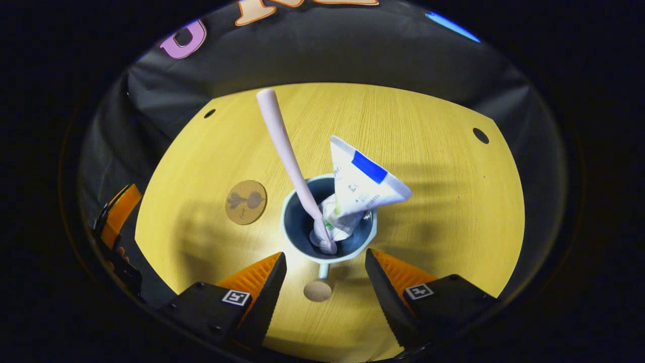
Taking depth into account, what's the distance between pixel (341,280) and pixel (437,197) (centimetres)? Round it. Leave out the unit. 19
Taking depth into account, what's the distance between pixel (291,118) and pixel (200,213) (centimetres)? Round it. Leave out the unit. 29
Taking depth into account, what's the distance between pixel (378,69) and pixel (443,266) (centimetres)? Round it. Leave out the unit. 50
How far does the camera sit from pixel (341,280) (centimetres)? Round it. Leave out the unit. 17
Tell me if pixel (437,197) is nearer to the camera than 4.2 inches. no
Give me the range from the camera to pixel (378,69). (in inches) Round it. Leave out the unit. 12
